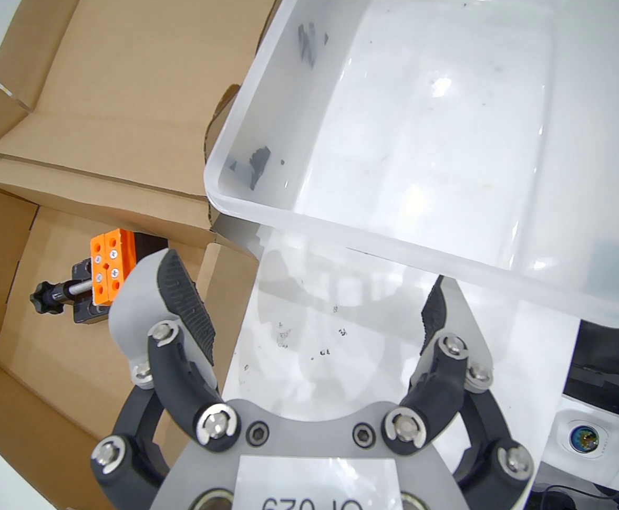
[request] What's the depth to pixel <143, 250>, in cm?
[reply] 21.1
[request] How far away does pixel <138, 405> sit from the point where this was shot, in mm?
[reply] 74
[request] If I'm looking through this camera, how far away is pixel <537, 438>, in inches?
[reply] 6.0
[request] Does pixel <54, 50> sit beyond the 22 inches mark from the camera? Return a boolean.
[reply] False
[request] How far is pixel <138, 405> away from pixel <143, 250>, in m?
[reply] 0.171
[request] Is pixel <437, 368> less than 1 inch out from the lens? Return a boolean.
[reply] False
